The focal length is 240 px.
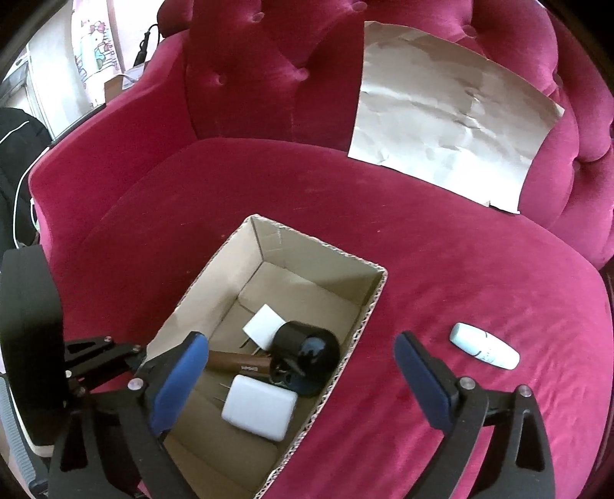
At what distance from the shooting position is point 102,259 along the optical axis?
0.27 meters

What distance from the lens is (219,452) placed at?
14.8 cm

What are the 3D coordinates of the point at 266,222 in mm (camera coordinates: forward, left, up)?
(190, 30, 35)

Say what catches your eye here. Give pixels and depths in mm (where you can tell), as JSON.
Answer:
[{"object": "brown tube", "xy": [237, 361], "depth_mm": 174}, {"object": "open cardboard box", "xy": [318, 245], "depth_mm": 177}, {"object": "black garment", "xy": [15, 161]}, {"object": "small white charger", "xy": [263, 326], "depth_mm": 184}, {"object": "large white charger", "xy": [259, 407], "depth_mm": 150}]

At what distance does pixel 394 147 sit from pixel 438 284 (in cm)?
22.8

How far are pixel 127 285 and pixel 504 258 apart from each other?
19.63 inches

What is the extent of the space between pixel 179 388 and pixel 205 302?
0.362 ft

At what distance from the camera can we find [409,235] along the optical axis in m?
0.26

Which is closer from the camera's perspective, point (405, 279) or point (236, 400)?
point (236, 400)

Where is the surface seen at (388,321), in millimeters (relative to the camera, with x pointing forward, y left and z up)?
(209, -81, -52)

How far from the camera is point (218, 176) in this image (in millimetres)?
349

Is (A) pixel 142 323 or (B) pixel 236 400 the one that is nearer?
(B) pixel 236 400

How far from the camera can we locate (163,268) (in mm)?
256

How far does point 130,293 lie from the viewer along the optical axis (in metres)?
0.24

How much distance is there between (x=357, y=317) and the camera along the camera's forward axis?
0.686ft

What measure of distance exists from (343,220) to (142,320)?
10.40 inches

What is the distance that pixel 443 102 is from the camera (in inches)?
9.28

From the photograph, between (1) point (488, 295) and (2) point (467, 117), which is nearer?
(1) point (488, 295)
